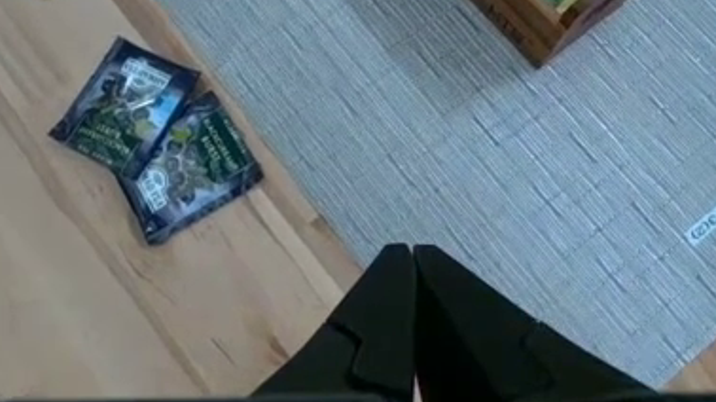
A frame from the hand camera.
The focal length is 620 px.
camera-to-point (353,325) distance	0.074 m
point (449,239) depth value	0.359 m
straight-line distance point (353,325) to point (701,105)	0.384 m
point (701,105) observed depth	0.381 m
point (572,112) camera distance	0.378 m
